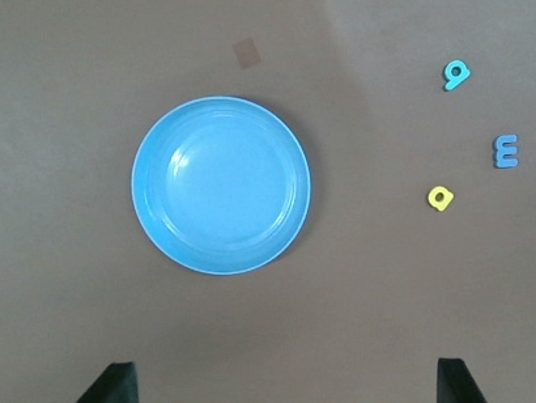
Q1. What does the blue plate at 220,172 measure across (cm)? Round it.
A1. 20 cm

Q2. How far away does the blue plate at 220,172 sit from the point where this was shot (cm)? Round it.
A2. 58 cm

